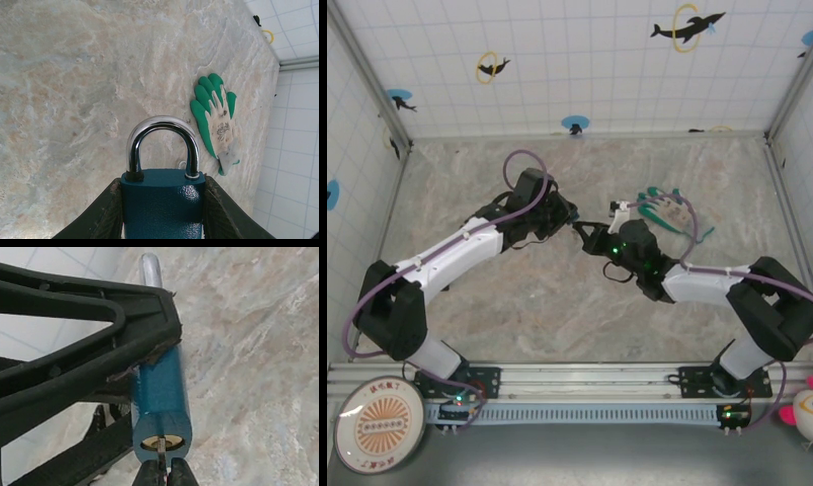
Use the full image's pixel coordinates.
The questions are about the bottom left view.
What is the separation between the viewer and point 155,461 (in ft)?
0.299

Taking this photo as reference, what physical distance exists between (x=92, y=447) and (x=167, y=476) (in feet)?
0.152

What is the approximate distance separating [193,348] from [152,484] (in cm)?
33.1

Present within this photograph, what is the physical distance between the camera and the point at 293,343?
1.005 ft

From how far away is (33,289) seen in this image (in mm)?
99

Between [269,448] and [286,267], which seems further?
[286,267]

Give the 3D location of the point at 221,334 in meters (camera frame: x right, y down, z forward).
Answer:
(0.057, -0.030, 0.381)

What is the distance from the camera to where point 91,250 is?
2.435 feet

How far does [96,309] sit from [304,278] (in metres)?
0.268

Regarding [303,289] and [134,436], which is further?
[303,289]

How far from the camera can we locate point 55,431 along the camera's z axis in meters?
0.586

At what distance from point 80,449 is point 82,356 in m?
0.044

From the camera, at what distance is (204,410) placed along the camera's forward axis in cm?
35.4

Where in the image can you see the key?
(163, 455)

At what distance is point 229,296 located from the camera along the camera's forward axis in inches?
15.62

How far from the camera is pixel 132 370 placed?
4.04 inches

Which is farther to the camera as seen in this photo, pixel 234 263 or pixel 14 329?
pixel 14 329

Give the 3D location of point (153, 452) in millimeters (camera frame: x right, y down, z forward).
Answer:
(-1, 21, 105)
